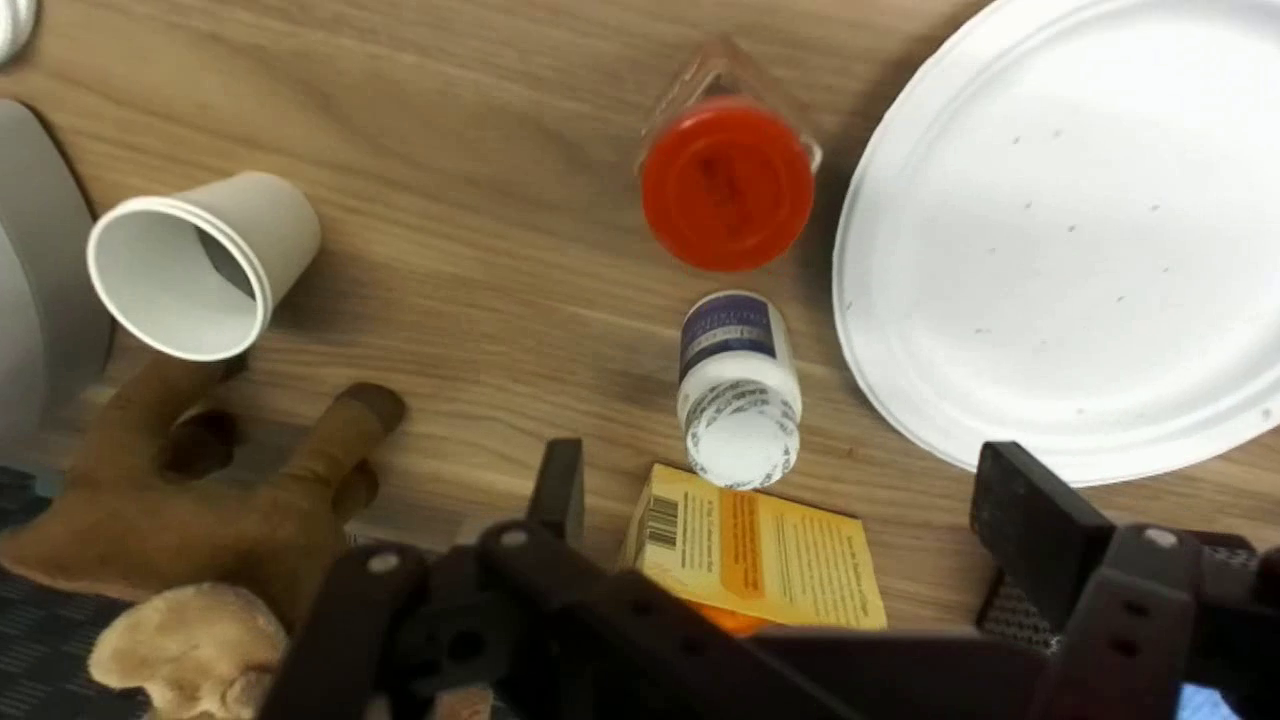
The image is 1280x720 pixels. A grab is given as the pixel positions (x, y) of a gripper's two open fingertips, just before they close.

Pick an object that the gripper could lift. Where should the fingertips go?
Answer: [[139, 159], [299, 337]]

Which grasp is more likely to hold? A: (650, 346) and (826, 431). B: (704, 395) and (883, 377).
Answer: A

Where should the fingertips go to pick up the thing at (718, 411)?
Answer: [[652, 397], [828, 391]]

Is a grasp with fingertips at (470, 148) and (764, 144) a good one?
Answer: No

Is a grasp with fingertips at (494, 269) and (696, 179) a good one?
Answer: No

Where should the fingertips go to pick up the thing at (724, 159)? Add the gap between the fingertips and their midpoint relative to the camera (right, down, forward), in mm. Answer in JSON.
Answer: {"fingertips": [[611, 171], [839, 157]], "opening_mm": 65, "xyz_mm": [23, -57, 210]}

